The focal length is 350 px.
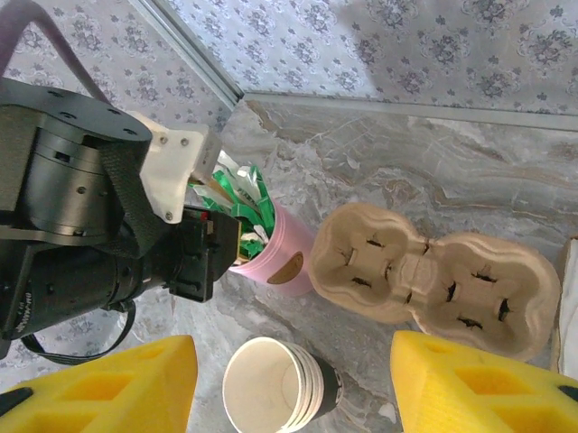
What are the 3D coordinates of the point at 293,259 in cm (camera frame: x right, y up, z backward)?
(0.4, -5.4, -44.7)

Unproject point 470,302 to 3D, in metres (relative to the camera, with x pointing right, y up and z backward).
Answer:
(0.174, -0.083, -0.338)

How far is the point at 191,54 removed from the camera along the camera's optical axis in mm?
711

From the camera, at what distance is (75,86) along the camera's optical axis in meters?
0.581

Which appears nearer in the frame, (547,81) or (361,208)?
(361,208)

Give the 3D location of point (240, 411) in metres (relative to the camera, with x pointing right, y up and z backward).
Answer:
(-0.049, -0.194, -0.347)

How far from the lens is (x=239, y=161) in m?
0.710

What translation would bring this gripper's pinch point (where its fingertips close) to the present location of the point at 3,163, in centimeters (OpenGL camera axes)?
(-11.6, 5.7, -4.7)

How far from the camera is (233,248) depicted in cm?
30.3

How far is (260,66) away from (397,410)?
2.045 ft

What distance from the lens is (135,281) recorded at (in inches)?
8.77

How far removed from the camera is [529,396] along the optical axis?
2.37 inches

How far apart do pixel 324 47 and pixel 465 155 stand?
0.274 metres

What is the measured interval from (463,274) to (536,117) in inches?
11.26

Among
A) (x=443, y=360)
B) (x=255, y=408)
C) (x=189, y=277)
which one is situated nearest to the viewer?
(x=443, y=360)

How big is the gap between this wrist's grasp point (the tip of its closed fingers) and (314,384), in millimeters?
280

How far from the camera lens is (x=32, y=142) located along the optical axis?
0.144 metres

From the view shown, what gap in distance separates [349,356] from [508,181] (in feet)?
1.011

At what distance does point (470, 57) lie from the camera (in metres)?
0.456

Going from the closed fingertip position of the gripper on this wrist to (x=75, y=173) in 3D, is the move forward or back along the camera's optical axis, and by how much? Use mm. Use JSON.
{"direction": "forward", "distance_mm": 59}

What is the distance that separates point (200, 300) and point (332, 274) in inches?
6.58

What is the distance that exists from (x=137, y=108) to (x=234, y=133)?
0.193 metres

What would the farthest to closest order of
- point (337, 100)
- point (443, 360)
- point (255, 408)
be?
1. point (337, 100)
2. point (255, 408)
3. point (443, 360)

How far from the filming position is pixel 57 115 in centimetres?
14.4

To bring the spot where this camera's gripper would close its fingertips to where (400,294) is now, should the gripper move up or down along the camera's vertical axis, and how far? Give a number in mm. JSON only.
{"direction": "down", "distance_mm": 39}

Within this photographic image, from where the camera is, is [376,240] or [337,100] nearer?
[376,240]
